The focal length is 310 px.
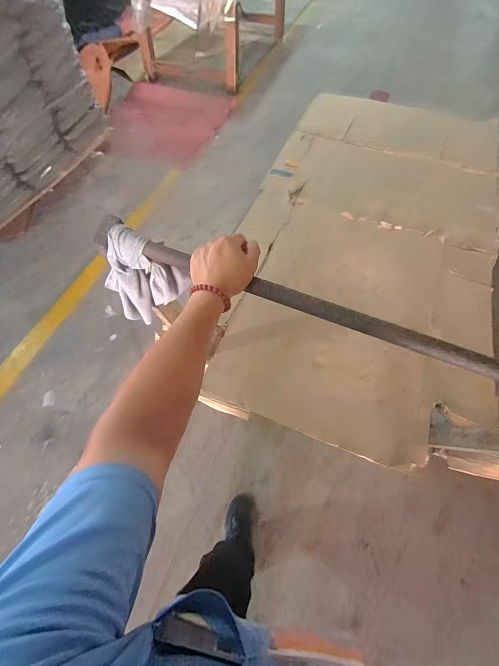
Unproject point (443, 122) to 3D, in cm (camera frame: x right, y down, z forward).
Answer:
(119.7, -130.2, 191.1)

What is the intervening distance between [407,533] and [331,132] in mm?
2215

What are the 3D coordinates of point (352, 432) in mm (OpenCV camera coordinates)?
(357, 348, 1078)

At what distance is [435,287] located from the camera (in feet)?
4.411

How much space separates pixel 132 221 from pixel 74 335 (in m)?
0.816

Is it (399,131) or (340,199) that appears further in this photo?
(399,131)

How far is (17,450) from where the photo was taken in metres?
1.322

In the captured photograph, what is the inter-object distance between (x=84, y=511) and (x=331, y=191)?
1821 millimetres

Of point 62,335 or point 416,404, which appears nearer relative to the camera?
point 416,404

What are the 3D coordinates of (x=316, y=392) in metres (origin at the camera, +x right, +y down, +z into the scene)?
(0.247, 0.222, 1.143)

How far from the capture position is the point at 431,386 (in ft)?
3.732

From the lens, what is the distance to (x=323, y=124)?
79.93 inches

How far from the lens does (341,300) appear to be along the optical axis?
1373 mm

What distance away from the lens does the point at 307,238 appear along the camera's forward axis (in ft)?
5.038

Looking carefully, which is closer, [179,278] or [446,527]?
[179,278]

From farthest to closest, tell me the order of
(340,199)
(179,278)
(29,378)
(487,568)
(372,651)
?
(340,199) > (29,378) > (487,568) > (372,651) > (179,278)

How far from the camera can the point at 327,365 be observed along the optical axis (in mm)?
1154

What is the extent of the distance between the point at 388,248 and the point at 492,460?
3.175 ft

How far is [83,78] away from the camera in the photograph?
2.127 m

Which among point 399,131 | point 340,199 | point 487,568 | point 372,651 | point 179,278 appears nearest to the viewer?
point 179,278

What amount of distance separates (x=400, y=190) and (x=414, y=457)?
4.758ft

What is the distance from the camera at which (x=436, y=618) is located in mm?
1028

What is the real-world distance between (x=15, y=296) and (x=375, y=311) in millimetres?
1879
